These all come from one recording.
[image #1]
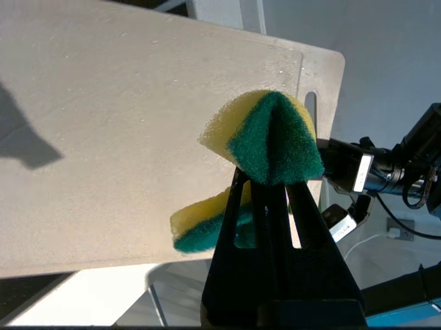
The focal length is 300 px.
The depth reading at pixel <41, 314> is 32.8 cm.
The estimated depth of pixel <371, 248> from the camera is 114.4 cm.
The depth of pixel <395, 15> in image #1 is 50.6 cm.
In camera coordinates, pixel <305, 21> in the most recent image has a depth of 58.2 cm.
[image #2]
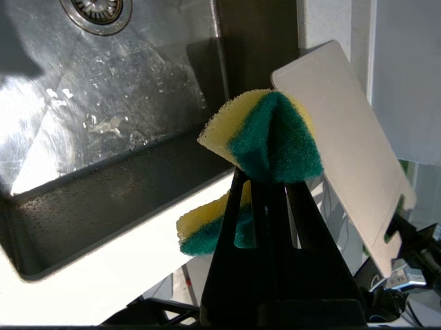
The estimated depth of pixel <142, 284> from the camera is 40.7 cm.
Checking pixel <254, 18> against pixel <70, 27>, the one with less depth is pixel <70, 27>.
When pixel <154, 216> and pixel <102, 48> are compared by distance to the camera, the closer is pixel <154, 216>.
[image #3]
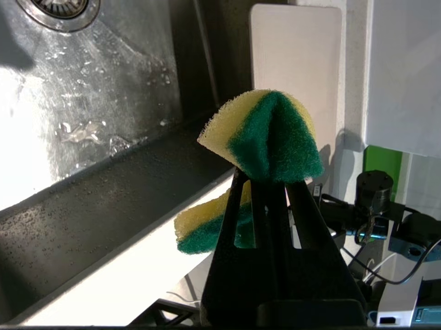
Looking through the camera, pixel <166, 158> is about 52.4 cm away.
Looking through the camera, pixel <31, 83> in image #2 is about 46.2 cm away.
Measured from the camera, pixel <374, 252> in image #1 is 114.4 cm away.
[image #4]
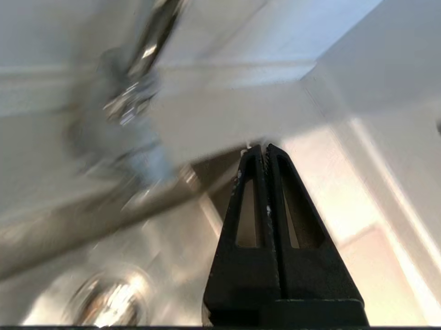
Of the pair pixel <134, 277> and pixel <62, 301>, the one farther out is pixel <134, 277>.
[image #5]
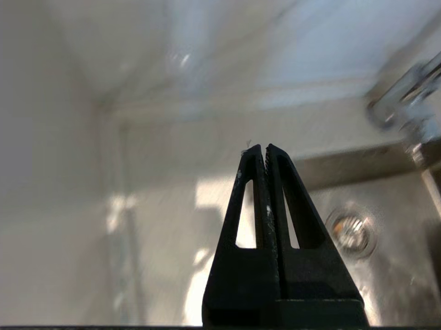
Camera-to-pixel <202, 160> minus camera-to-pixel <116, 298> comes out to 8.3 cm.
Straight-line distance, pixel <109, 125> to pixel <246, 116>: 19.6 cm.
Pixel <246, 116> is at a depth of 45.7 cm.
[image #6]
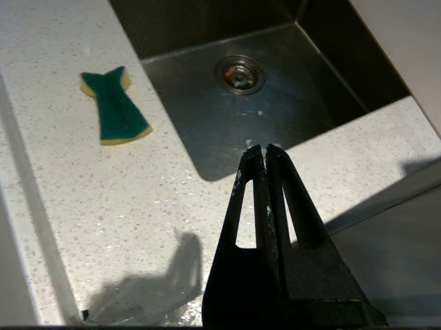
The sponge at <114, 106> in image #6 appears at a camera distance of 31.2 cm.
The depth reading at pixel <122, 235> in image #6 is 27.7 cm.
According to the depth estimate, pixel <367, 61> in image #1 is 55.1 cm from the camera.
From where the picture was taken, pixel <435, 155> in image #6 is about 40.7 cm away.
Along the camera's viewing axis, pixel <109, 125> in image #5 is 40.9 cm out.
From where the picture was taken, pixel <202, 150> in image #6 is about 58.6 cm away.
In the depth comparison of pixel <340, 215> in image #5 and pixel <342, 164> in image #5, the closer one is pixel <342, 164> in image #5.
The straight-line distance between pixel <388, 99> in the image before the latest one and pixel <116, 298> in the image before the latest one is 45.9 cm.
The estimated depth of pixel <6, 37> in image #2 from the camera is 43.3 cm.
